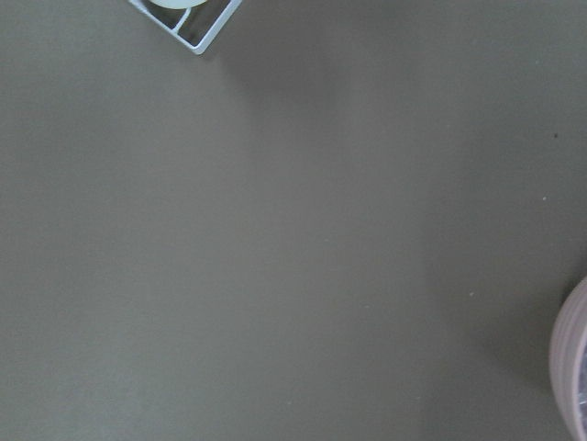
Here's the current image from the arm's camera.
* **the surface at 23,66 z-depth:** 15.0 inches
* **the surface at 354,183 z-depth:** 14.6 inches
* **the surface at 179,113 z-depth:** 14.8 inches
